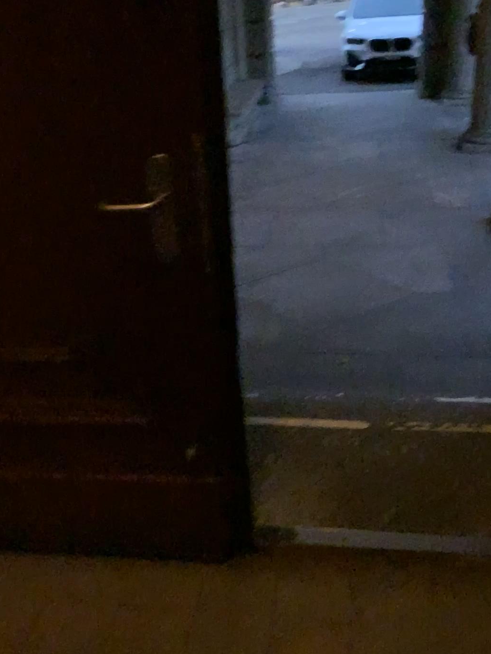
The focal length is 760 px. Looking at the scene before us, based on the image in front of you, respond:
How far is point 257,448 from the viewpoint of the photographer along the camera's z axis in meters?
2.53

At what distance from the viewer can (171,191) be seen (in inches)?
64.5

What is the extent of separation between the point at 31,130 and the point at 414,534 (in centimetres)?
144

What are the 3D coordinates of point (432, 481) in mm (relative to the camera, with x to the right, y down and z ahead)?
(572, 471, 2307)

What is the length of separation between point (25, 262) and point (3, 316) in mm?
164

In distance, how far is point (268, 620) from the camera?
1.90m

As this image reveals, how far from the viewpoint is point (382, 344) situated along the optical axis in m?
4.77

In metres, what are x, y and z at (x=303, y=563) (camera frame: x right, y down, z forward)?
(0.16, 0.65, 2.07)

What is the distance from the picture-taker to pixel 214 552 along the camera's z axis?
2079mm

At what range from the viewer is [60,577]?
2072mm

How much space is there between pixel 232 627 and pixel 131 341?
29.9 inches

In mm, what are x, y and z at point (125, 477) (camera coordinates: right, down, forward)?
(-318, 397, 1993)

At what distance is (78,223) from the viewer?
1.71 m

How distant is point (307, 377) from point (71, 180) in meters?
3.01

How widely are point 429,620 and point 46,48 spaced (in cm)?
159

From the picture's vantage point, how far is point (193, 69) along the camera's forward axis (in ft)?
5.05

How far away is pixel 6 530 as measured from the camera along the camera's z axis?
214 cm
